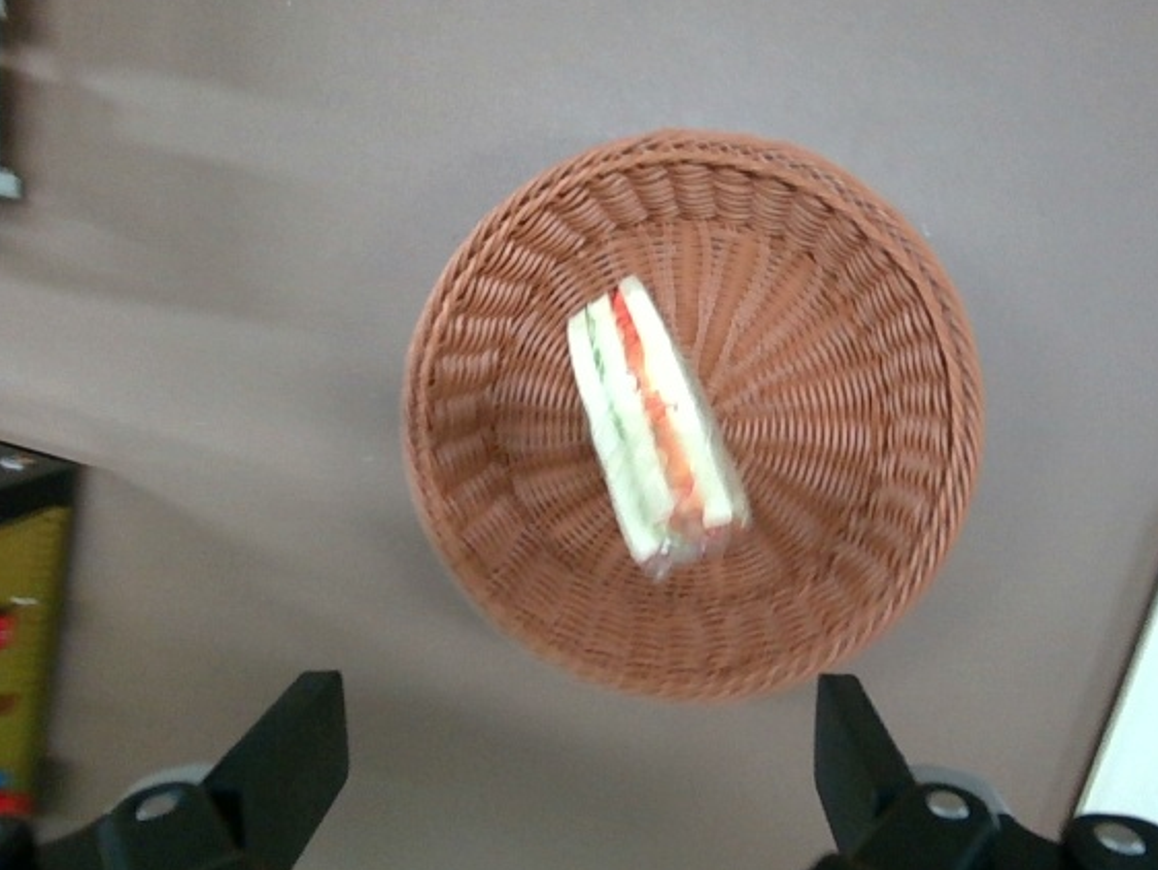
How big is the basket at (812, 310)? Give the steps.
True size ≈ 28.9 cm
Edge pixels: (404, 415), (979, 415)
Size in the image = 979 − 404 = 575 px
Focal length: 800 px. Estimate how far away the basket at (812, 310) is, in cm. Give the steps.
Depth = focal length × true size ÷ size in the image = 800 × 28.9 ÷ 575 = 40.2 cm
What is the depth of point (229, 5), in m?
0.432
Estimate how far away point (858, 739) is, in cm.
12.0
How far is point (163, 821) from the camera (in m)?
0.101
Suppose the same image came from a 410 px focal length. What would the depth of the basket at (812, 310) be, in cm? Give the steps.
Depth = focal length × true size ÷ size in the image = 410 × 28.9 ÷ 575 = 20.6 cm
